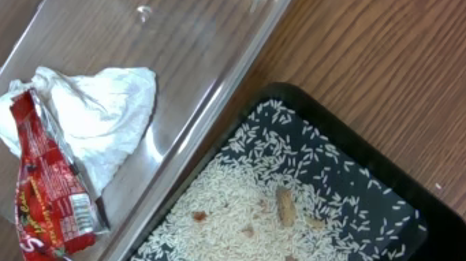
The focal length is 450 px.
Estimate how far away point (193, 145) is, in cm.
27.3
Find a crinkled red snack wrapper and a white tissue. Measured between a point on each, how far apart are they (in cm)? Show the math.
Crinkled red snack wrapper: pixel (58, 217), depth ≈ 34.2 cm
White tissue: pixel (100, 104), depth ≈ 34.7 cm
Offset in the image plane ≈ 9.4 cm
Depth offset = 34.7 − 34.2 = 0.5 cm
Total distance = √(offset in the image plane² + depth offset²) = √(9.4² + 0.5²) = 9.4 cm
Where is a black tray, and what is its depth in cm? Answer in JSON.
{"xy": [440, 243], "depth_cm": 32.7}
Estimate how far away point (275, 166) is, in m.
0.35
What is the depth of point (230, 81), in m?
0.27
